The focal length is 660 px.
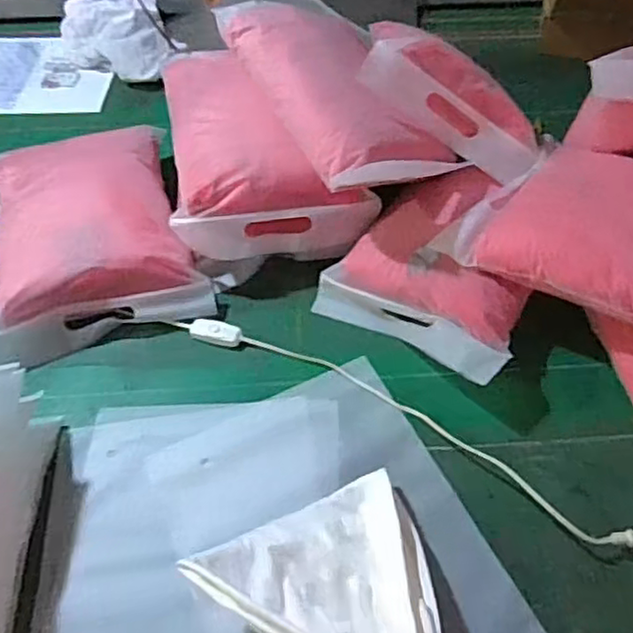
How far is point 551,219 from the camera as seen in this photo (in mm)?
644

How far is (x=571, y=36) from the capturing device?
90.9 cm

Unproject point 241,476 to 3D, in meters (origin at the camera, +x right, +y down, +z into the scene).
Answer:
(-0.072, 0.155, 0.665)

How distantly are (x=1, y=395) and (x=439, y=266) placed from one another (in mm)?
439

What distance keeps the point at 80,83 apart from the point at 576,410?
2.999 feet

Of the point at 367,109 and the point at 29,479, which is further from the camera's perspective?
the point at 367,109

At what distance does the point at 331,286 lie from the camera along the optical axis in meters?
0.77

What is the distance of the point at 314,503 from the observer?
0.63 m

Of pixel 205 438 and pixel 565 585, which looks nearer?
pixel 565 585

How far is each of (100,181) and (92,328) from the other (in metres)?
0.17

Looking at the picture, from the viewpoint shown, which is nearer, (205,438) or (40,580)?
(40,580)

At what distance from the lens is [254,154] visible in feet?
2.47

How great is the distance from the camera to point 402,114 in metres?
0.75

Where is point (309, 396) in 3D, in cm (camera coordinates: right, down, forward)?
(-0.6, 8.3, 70.9)

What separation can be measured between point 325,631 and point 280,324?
0.33 meters

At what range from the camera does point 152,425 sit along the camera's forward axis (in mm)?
699

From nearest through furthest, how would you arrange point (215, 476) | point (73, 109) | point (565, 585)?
point (565, 585), point (215, 476), point (73, 109)

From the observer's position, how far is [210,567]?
0.55 meters

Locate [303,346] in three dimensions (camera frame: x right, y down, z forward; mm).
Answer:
(-14, 33, 751)

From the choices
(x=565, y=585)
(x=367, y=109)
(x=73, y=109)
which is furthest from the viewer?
(x=73, y=109)

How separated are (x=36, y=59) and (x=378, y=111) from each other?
709 mm

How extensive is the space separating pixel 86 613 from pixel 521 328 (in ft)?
1.65

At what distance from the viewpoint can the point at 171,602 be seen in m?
0.60
